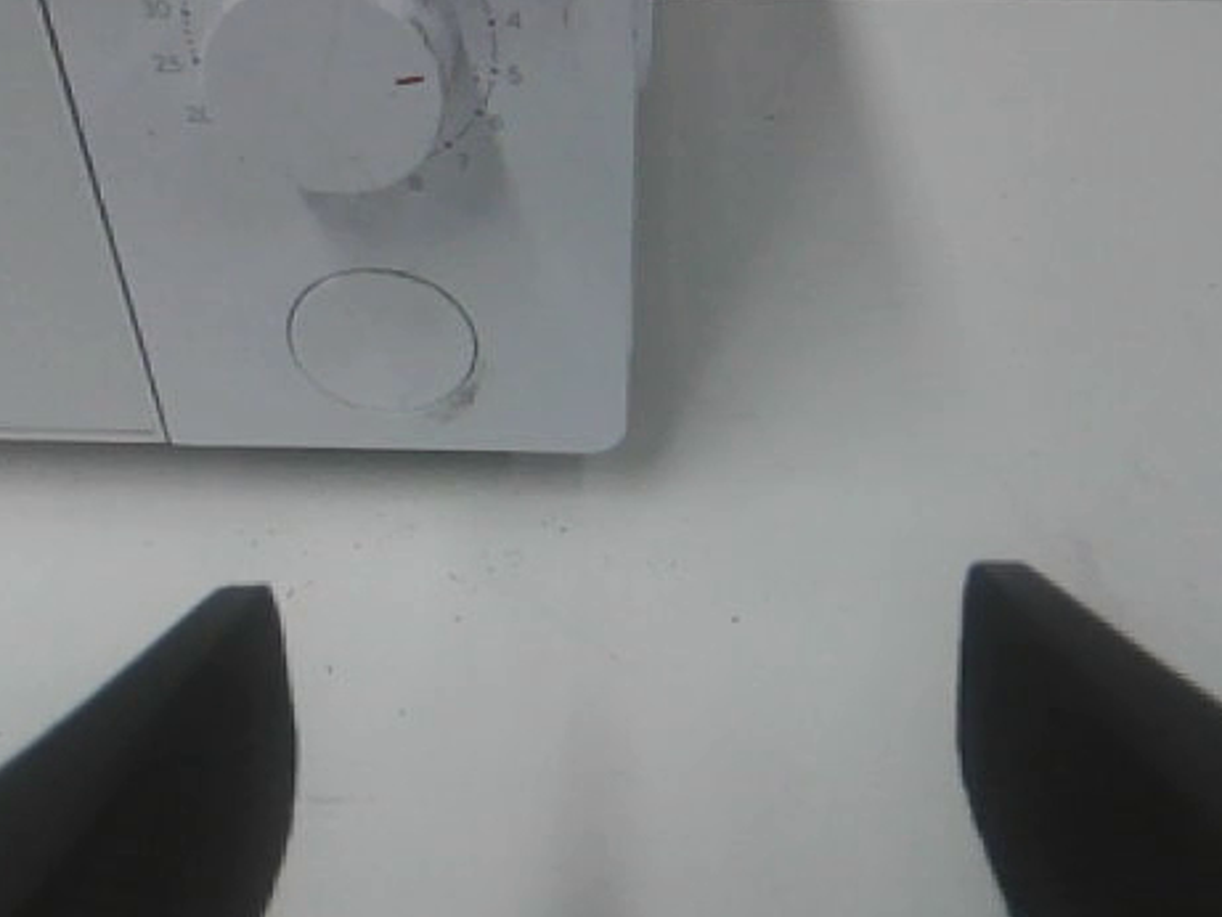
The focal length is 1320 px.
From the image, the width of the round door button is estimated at 35 mm.
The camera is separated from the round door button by 249 mm.
